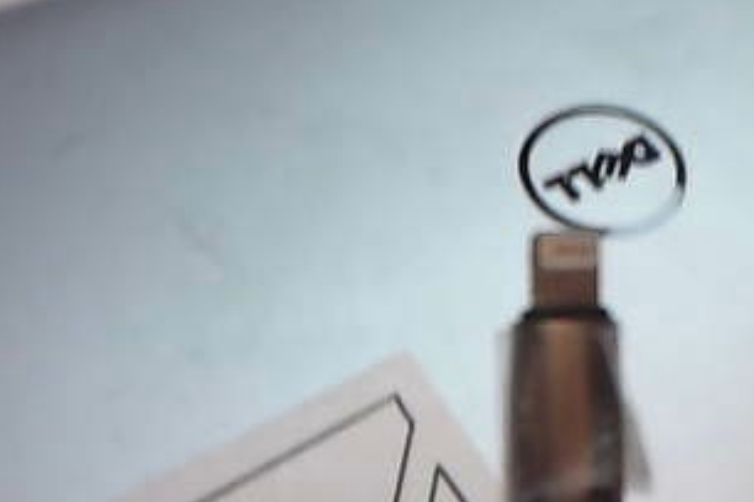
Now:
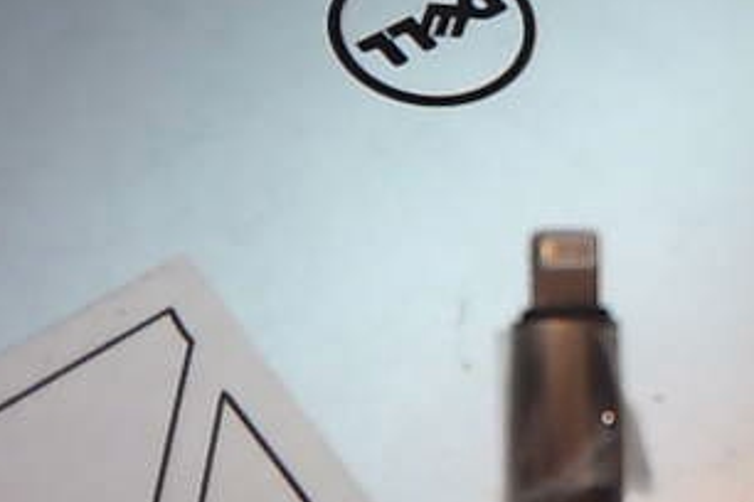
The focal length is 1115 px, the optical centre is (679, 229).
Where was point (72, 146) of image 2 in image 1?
[317, 258]
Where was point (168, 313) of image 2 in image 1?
[394, 398]
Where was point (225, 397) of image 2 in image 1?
[439, 470]
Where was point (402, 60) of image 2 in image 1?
[577, 198]
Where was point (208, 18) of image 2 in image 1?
[422, 157]
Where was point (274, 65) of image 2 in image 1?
[474, 197]
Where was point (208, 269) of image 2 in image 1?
[423, 363]
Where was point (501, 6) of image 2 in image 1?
[657, 155]
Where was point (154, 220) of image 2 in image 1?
[381, 321]
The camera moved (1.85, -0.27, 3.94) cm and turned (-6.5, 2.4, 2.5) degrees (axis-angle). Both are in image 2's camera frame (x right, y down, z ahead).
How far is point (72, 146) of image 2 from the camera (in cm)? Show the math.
Same point in image 1: (317, 258)
Lens distortion: small
Without the rotation = (317, 258) rotated by (6.5, -2.4, -2.5) degrees = (262, 148)
Disparity in x = 262 − 72 = 190 px
Pixels from centre = 262 − 679 = -417 px
Depth = (focal length × move right − pixels from centre × move ahead) ÷ disparity = (1115 × 1.85 − (-417) × 3.94) ÷ 190 = (2062.75 − (-1642.98)) ÷ 190 = 3705.73 ÷ 190 = 19.5 cm
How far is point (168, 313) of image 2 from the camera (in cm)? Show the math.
Same point in image 1: (394, 398)
Lens distortion: small
Without the rotation = (394, 398) rotated by (6.5, -2.4, -2.5) degrees = (352, 285)
Disparity in x = 352 − 168 = 184 px
Pixels from centre = 352 − 679 = -327 px
Depth = (focal length × move right − pixels from centre × move ahead) ÷ disparity = (1115 × 1.85 − (-327) × 3.94) ÷ 184 = (2062.75 − (-1288.38)) ÷ 184 = 3351.13 ÷ 184 = 18.2 cm
